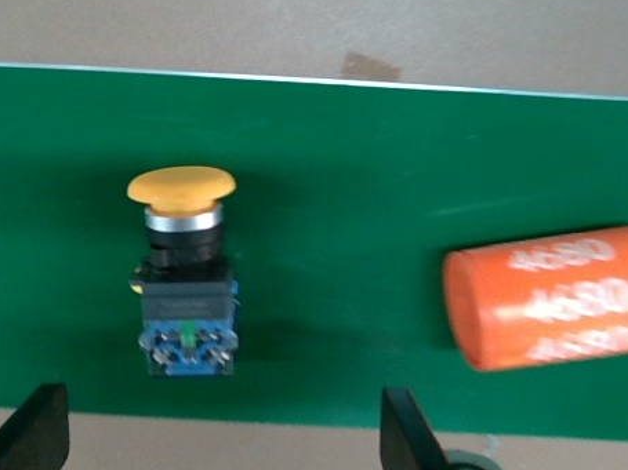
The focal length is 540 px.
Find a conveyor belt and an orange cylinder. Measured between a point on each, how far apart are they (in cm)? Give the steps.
Conveyor belt: pixel (370, 178), depth ≈ 21.0 cm
Orange cylinder: pixel (576, 292), depth ≈ 18.9 cm
Gap in the image plane ≈ 8.1 cm
Depth gap = 21.0 - 18.9 = 2.1 cm
Straight-line distance = sqrt(gap in the image plane^2 + depth gap^2) = sqrt(8.1^2 + 2.1^2) = 8.4 cm
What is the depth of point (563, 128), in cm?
20.5
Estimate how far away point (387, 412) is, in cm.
14.0
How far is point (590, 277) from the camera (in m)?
0.191
